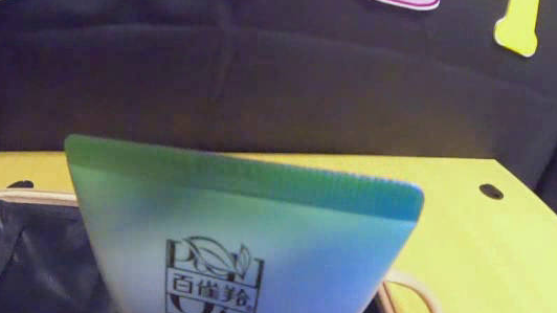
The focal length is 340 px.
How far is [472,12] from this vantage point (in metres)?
0.46

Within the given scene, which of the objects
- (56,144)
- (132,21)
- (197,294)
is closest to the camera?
(197,294)

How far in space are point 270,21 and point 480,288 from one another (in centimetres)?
50.0

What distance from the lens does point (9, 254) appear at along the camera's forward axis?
259mm

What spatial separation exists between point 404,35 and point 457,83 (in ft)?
0.53

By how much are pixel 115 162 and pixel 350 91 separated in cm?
51.8

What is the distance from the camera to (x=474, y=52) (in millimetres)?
512

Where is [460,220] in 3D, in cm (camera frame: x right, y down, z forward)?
(31.3, 11.4, 50.3)

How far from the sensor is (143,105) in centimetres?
48.0

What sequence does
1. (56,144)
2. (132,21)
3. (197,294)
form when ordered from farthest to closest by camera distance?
(56,144)
(132,21)
(197,294)

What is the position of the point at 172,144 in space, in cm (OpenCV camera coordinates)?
(-17.8, -2.4, 54.5)

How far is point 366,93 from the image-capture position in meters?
0.54

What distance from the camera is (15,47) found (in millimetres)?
356

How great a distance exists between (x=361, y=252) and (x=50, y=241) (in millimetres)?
368

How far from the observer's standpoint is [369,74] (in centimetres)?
51.3

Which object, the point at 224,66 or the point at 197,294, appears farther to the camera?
the point at 224,66

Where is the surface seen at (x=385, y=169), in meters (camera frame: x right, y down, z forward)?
(0.204, 0.024, 0.613)

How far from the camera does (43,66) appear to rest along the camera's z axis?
0.39 m

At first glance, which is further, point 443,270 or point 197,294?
point 443,270

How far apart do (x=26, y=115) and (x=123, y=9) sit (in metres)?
0.27

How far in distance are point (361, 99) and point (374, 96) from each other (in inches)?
0.92

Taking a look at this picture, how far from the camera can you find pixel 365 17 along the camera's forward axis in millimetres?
449
